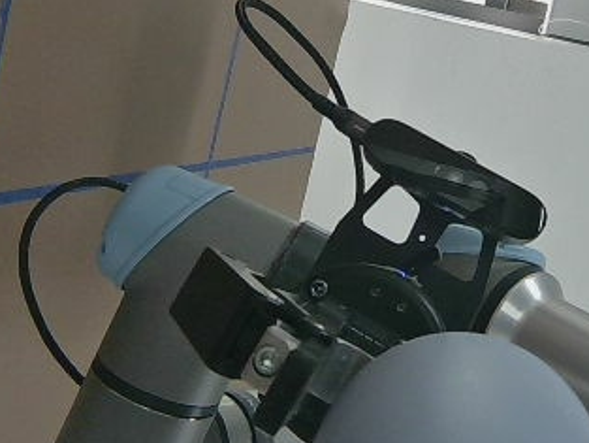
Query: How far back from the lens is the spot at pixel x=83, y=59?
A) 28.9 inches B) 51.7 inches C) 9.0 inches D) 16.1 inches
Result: A
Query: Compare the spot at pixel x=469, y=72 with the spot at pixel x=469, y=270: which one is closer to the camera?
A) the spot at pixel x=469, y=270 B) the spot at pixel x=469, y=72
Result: A
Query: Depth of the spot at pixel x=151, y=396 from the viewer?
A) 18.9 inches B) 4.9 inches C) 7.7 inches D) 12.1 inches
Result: A
